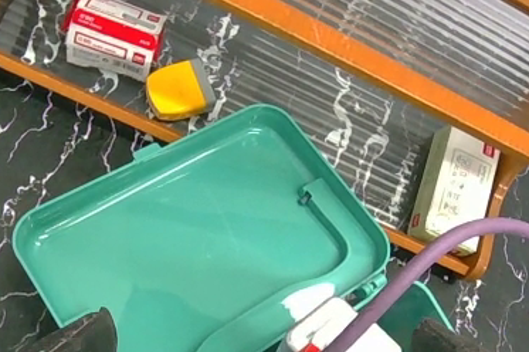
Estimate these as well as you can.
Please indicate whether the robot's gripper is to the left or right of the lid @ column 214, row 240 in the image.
right
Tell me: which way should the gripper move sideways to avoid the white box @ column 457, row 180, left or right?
left
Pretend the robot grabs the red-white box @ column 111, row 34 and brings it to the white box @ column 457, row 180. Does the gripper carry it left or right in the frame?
right
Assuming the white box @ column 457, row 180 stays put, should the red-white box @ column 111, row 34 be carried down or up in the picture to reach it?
down
